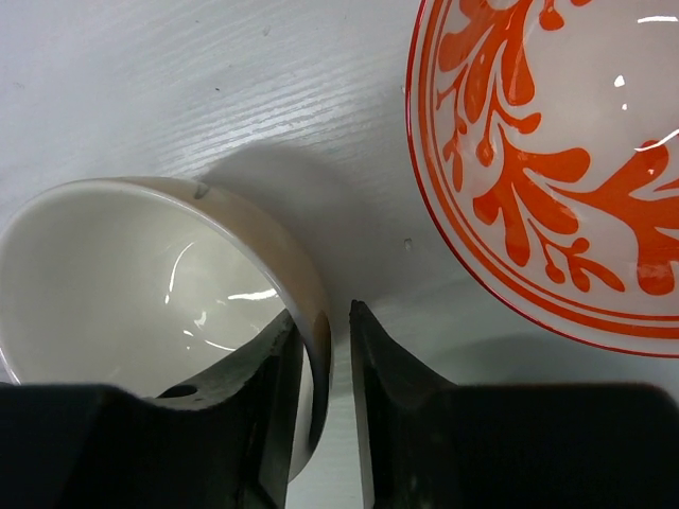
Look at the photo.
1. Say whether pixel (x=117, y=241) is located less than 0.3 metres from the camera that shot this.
Yes.
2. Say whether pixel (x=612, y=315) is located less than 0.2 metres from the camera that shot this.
Yes.
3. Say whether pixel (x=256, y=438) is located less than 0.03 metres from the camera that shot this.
No.
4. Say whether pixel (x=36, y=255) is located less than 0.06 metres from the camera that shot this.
No.
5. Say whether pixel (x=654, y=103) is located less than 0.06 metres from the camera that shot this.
No.
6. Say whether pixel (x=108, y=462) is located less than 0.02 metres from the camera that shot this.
No.
